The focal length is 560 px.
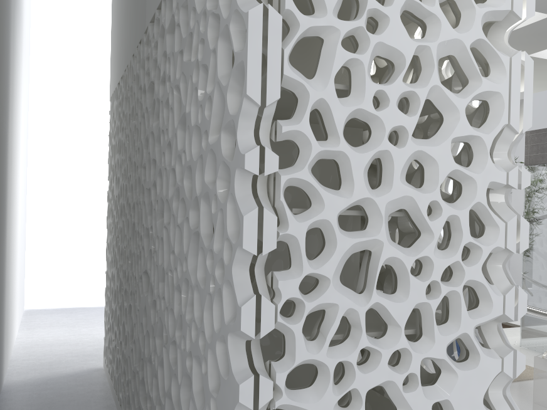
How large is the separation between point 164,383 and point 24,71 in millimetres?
6890

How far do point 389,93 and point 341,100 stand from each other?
186 mm

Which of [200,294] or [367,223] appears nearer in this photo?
[367,223]

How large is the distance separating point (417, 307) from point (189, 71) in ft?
4.92

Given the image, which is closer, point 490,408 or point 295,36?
point 295,36

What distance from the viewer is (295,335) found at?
1.90 m

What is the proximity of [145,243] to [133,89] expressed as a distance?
4.60ft

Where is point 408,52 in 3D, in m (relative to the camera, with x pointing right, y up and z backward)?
(0.51, 0.57, -2.08)

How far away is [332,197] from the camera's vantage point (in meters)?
1.96

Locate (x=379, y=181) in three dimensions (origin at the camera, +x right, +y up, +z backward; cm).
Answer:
(42, 9, -217)

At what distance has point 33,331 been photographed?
8.33 meters

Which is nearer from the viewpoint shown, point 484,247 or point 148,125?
point 484,247

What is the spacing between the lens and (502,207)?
2.32 metres

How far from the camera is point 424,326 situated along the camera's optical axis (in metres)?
2.14

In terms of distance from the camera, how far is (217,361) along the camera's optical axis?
81.7 inches

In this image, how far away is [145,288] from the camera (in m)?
3.81

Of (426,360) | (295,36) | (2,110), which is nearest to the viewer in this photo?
(295,36)

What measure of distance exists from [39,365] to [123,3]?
4153 millimetres

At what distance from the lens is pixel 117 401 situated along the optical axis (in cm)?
508

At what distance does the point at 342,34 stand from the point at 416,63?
39cm

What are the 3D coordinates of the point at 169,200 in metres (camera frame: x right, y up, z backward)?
(-0.57, 0.02, -3.04)

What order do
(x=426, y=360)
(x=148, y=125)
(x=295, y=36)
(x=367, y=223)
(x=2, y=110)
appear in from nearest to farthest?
(x=295, y=36), (x=367, y=223), (x=426, y=360), (x=148, y=125), (x=2, y=110)

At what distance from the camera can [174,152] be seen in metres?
2.98
